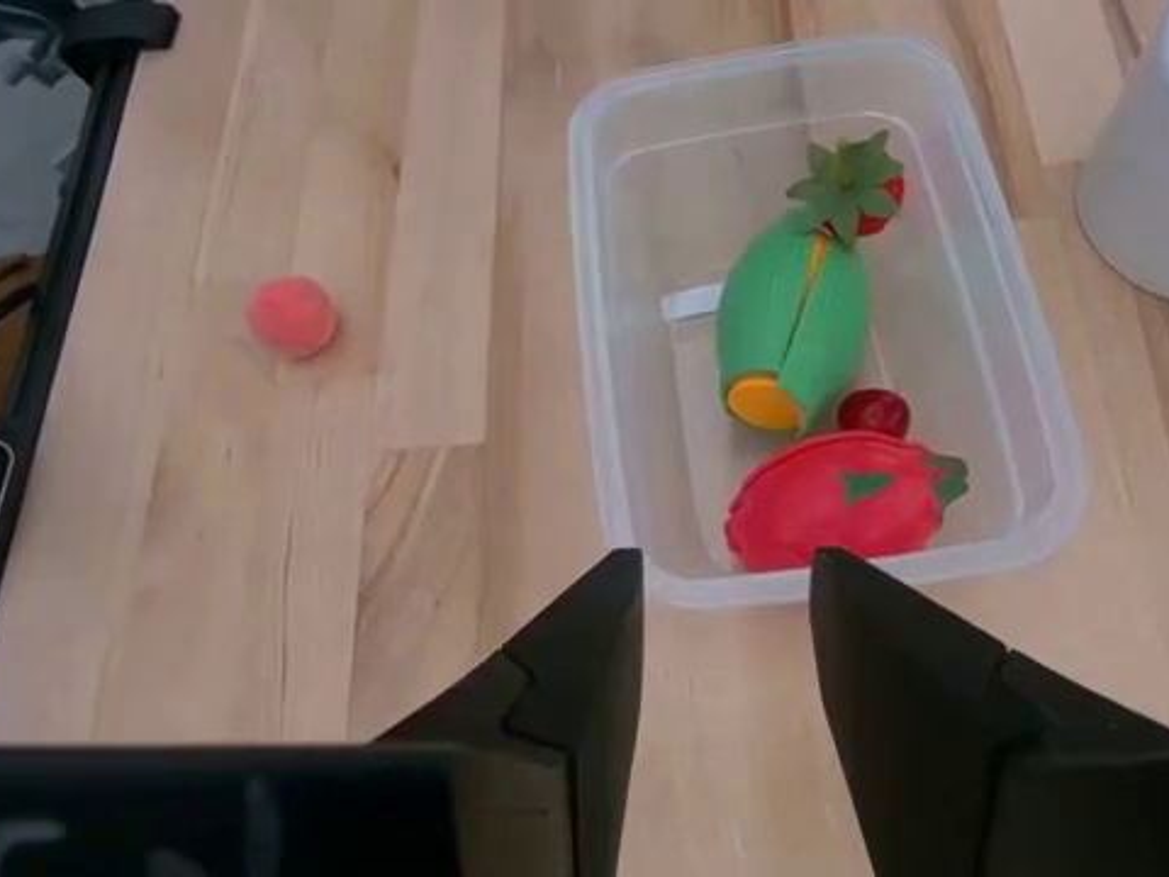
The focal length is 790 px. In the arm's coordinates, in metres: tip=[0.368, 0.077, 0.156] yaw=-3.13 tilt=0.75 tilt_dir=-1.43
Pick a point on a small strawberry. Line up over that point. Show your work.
Small strawberry: pixel (851, 193)
Spot straight below the gripper: (757, 687)
Error right in the picture ≈ 0.038 m
Error up in the picture ≈ 0.154 m
Picture right, in the arm's axes = (cos(yaw), sin(yaw)) = (cos(-3.13), sin(-3.13)) = (-1.000, -0.012)
Picture up, in the arm's axes = (-sin(yaw), cos(yaw)) = (0.012, -1.000)
Move = error right · picture right + error up · picture up = 0.038 · (-1.000, -0.012) + 0.154 · (0.012, -1.000) = (-0.036, -0.154) m
New position = tip + move = (0.368, 0.077) + (-0.036, -0.154) = (0.332, -0.077) m
Length of the move = √((-0.036)² + (-0.154)²) = 0.158 m
Lined up already (within 0.02 m)? 0.158 ≥ 0.02, so no
